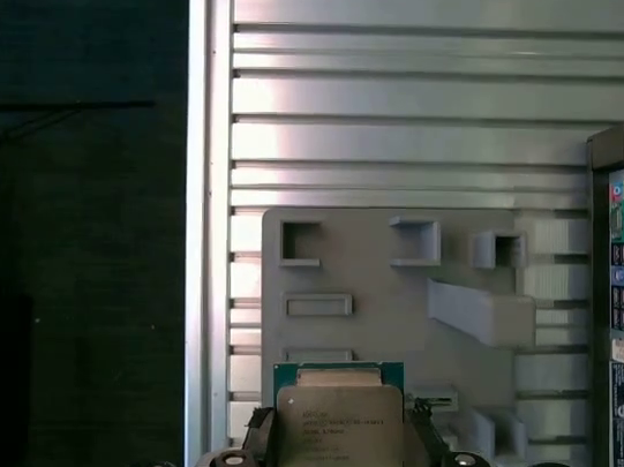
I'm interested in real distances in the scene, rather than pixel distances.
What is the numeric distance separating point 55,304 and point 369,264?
1.098 metres

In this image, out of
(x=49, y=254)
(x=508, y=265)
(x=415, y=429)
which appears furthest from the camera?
(x=49, y=254)

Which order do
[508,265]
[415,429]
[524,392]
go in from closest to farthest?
1. [415,429]
2. [508,265]
3. [524,392]

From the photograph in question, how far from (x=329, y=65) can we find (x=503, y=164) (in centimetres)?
17.5

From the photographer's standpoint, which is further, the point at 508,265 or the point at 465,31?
the point at 465,31

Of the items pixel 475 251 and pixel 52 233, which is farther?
pixel 52 233

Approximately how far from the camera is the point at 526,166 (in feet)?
1.315

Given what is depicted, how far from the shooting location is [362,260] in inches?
15.24

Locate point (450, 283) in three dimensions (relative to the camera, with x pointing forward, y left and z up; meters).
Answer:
(0.389, -0.118, -0.042)

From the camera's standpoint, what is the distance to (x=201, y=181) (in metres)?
0.391

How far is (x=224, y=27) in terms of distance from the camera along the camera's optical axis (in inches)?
15.67

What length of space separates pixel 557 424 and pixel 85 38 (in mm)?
1365

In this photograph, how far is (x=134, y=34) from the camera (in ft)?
4.047

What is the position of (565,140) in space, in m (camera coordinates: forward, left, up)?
(0.401, -0.223, 0.082)

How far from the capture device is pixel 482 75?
0.401m

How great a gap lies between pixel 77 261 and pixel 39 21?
0.656 meters

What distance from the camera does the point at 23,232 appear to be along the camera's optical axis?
120.3cm

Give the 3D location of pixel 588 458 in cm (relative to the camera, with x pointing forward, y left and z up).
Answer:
(39.2, -24.3, -19.8)

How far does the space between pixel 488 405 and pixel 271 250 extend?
228mm

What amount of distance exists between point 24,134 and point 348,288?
119.2 cm

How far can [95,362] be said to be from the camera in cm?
118.9

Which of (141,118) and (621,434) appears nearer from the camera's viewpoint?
(621,434)

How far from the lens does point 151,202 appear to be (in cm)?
121.1
